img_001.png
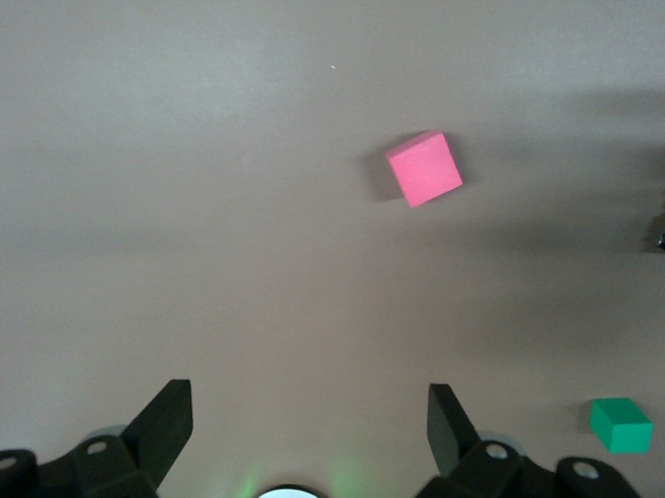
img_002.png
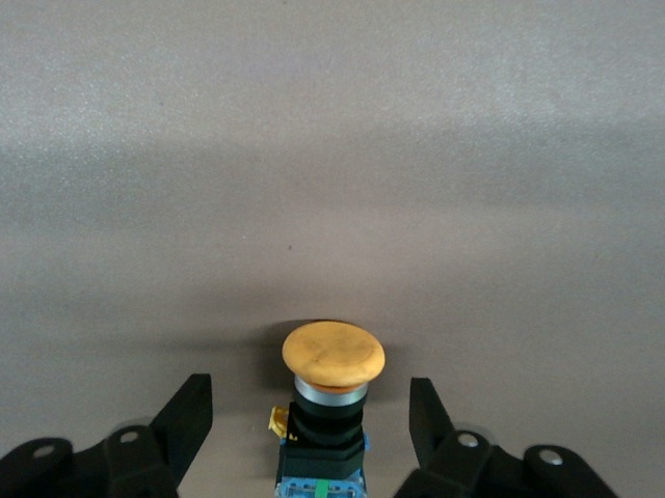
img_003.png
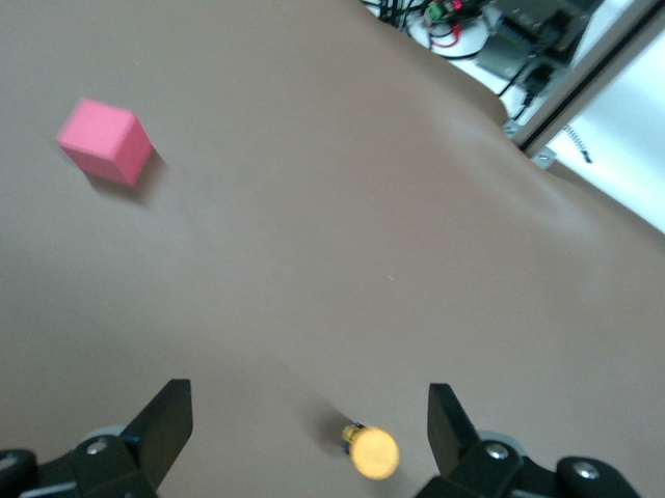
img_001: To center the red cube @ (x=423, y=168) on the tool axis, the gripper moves 10.1 centimeters to the right and 12.8 centimeters up.
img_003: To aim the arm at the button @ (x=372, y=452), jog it 4.0 centimeters to the right and 11.2 centimeters down.
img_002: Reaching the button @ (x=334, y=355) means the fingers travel 1.0 centimeters to the right, 2.7 centimeters up and 1.5 centimeters back.
